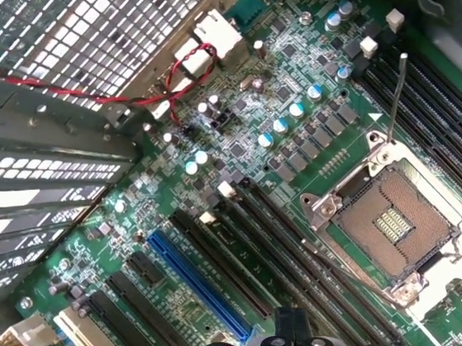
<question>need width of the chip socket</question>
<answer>5.8 cm wide.</answer>
